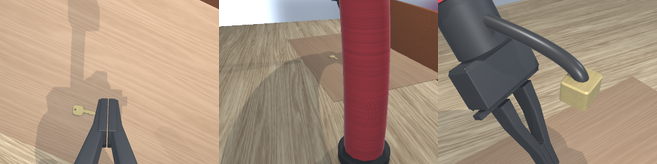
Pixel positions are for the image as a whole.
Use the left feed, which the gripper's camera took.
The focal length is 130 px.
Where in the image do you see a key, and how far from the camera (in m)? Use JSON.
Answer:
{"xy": [81, 110], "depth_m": 0.236}

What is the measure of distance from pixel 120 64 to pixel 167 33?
0.303ft

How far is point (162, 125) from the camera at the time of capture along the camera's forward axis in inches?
9.37

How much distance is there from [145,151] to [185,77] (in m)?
0.156

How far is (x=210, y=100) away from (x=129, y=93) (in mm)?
143

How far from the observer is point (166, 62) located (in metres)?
0.221

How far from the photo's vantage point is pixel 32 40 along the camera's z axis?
0.735 feet

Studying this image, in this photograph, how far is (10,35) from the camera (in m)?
0.224

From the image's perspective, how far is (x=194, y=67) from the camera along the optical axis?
8.69 inches

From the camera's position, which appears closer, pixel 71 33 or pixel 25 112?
pixel 71 33

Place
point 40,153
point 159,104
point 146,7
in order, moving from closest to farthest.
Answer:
1. point 146,7
2. point 159,104
3. point 40,153

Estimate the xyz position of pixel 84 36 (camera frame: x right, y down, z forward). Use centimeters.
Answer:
(-4.3, -7.7, 22.0)

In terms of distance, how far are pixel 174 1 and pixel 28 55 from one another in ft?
0.853

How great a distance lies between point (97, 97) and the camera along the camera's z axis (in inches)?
9.24

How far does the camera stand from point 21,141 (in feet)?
0.835

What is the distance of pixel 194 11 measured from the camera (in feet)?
0.681

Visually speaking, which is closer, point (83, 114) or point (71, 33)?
point (71, 33)

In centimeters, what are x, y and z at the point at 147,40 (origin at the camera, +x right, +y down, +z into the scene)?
(6.4, -7.0, 21.7)
